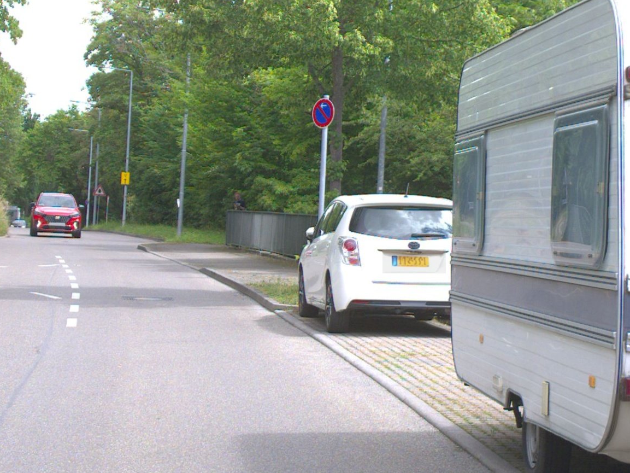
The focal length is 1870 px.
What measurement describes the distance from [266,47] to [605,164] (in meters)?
21.1

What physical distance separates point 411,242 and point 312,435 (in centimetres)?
881

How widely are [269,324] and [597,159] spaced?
14825 mm

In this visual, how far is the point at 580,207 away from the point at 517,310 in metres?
1.52

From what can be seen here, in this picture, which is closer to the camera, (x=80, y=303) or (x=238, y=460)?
(x=238, y=460)

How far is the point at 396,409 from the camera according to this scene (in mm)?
14195

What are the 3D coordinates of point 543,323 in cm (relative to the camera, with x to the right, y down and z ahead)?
(118, 45, 969)

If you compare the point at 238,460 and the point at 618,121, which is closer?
the point at 618,121

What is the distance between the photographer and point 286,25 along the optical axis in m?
27.0

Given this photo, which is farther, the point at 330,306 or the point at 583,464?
the point at 330,306

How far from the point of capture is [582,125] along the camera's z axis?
887cm

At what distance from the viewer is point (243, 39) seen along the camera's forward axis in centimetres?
2935

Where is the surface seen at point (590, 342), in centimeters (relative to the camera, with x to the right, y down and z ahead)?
(125, 48, 850)

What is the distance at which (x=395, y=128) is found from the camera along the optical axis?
36.1 metres

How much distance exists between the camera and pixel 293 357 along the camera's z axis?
18.9 meters

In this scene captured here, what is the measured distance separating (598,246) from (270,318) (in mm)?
15939

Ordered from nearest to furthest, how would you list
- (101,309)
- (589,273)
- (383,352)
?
(589,273) → (383,352) → (101,309)

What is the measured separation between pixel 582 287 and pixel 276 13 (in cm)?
1850

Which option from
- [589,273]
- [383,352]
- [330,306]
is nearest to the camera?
[589,273]

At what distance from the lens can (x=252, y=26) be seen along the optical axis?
92.5 ft

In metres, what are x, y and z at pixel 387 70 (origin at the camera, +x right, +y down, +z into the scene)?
(1.09, -2.47, 28.17)

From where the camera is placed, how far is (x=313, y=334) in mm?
22065

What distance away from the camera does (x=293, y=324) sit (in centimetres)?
2349
